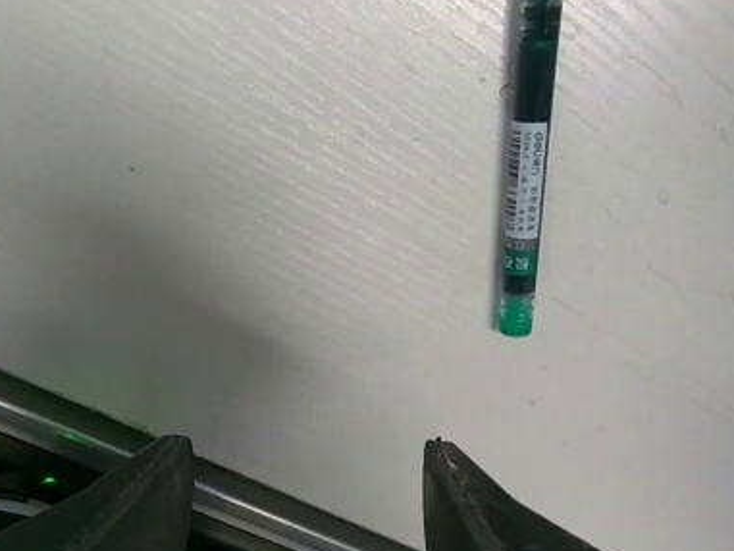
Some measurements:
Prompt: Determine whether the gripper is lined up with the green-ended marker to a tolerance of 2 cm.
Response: no

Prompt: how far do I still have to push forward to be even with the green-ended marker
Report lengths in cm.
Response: 8.7

